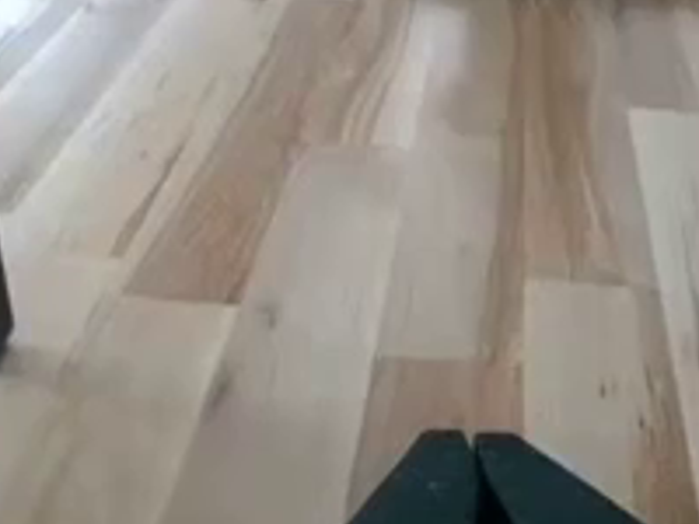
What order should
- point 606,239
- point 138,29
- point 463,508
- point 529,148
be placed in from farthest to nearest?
point 138,29, point 529,148, point 606,239, point 463,508

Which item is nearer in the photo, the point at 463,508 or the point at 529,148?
the point at 463,508

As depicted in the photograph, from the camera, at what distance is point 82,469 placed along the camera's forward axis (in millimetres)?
289

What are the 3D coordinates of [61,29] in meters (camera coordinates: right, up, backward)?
(-0.139, 0.111, -0.553)

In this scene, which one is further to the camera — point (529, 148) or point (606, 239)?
point (529, 148)

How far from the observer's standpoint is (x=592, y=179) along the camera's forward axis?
0.43 meters

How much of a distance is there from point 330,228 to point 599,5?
280 mm

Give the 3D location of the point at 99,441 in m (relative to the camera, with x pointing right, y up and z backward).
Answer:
(-0.066, -0.048, -0.299)

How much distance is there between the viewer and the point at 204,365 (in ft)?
1.08

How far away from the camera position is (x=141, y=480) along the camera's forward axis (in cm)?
28.7

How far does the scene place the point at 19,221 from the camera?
0.40 metres

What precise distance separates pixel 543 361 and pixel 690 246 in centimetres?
9.1

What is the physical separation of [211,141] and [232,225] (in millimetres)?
68

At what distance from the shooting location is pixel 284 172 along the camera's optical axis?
0.43 meters

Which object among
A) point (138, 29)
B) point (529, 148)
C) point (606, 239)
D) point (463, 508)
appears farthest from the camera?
point (138, 29)

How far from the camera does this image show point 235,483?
28.6 cm

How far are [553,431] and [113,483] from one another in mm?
118

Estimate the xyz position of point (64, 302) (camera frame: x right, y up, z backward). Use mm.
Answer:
(-88, -13, -354)

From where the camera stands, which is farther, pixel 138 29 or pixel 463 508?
pixel 138 29

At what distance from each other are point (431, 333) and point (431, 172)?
10.5cm

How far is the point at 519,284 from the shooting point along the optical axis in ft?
1.21

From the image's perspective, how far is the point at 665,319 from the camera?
1.157ft

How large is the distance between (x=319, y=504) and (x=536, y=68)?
0.990 ft
